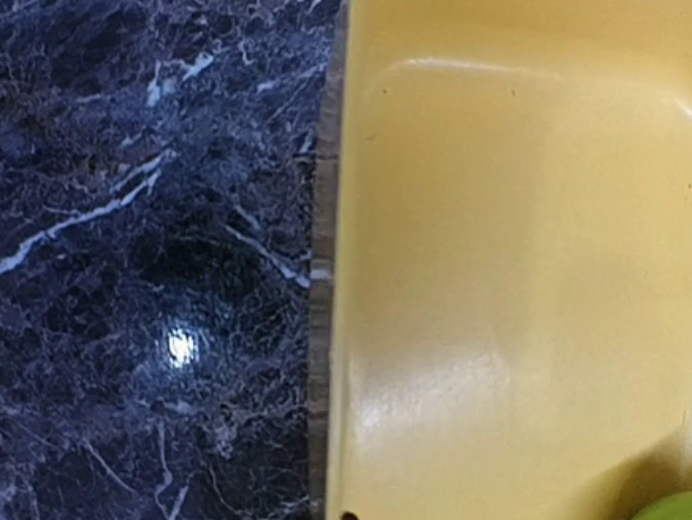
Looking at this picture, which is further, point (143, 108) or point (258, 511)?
point (143, 108)

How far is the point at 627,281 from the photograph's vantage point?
0.615ft

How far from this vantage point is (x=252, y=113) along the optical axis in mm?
271

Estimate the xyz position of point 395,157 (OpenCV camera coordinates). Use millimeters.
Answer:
(17, -34, 180)

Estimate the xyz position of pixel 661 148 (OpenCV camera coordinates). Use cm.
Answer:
(12.5, -4.3, 18.7)

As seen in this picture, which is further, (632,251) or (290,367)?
(290,367)

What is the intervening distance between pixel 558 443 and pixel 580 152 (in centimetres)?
10.8

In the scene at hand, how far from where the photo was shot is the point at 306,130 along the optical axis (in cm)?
26.9

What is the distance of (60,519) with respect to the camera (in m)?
0.242

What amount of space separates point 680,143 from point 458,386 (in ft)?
0.429

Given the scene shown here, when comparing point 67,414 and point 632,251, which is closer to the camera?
point 632,251

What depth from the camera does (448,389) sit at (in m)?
0.182

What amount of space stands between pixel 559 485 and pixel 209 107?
0.243m

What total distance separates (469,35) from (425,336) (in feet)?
0.340

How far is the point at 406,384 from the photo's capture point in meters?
0.179

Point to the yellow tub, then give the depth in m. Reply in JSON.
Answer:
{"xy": [518, 262], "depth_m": 0.187}

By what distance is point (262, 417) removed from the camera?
0.249 meters

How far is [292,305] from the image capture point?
0.256m
